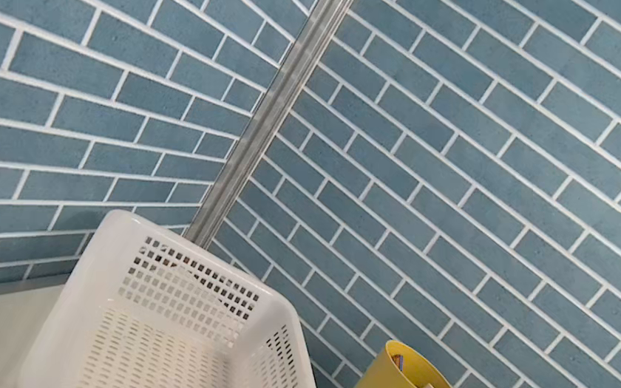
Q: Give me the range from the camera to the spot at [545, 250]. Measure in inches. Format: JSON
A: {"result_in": 26.2}
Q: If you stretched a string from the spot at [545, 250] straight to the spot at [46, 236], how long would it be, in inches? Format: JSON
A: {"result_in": 25.1}
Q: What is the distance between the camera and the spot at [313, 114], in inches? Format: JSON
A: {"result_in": 31.1}
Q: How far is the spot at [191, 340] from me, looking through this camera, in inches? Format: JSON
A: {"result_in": 25.1}
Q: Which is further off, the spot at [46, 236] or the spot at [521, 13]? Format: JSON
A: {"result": "spot at [521, 13]"}
